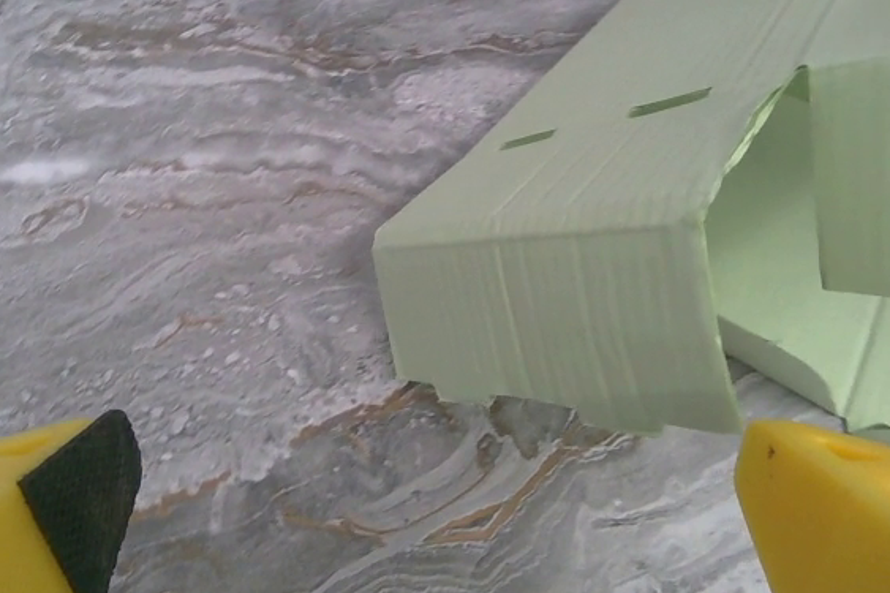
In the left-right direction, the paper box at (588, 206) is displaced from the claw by 1.2 inches to the right.
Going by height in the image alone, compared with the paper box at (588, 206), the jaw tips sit lower.
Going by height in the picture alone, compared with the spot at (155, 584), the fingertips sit higher.
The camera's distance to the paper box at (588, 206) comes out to 4.8 inches.
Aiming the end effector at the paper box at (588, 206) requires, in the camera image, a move up.
